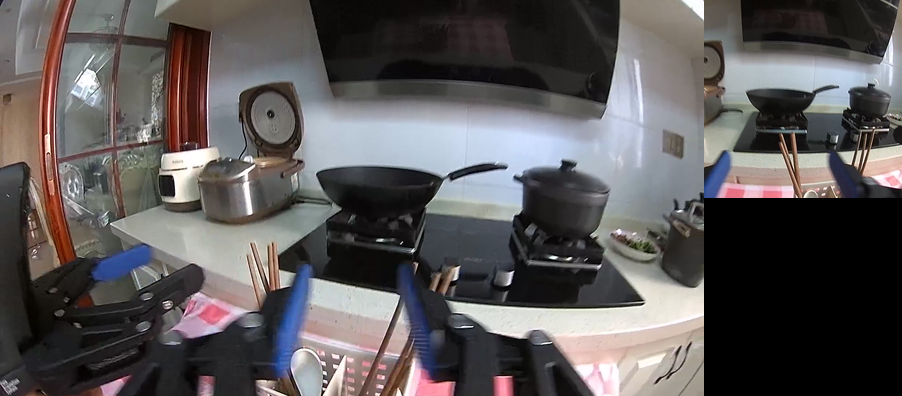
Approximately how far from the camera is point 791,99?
1.725 ft

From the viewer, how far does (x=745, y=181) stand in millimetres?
378

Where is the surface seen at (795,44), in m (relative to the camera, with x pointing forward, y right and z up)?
(0.789, -0.036, 0.311)

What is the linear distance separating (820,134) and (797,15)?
595 mm

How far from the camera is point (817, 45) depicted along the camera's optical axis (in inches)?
31.86

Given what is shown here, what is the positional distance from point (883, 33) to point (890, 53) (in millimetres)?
340

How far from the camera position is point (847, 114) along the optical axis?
2.570 ft

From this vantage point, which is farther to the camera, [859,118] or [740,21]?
[740,21]

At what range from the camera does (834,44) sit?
819 mm

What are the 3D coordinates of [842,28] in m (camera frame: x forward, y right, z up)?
(0.752, 0.239, 0.403)

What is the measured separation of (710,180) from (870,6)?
3.133ft

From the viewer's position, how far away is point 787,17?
0.680 m

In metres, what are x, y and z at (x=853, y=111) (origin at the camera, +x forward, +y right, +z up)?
(0.741, 0.265, -0.058)

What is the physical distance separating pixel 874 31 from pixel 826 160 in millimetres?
800

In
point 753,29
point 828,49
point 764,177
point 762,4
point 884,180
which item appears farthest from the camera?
point 828,49

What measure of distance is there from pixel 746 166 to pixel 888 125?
2.282ft

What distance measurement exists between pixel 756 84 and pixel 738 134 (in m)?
0.440

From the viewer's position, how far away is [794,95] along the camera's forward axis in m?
0.770

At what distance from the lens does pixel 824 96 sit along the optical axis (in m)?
0.996

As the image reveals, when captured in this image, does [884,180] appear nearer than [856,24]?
Yes

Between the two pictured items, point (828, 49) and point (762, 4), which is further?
point (828, 49)

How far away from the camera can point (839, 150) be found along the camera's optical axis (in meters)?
0.477

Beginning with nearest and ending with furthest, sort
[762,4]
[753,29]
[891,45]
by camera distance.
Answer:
[762,4] < [753,29] < [891,45]
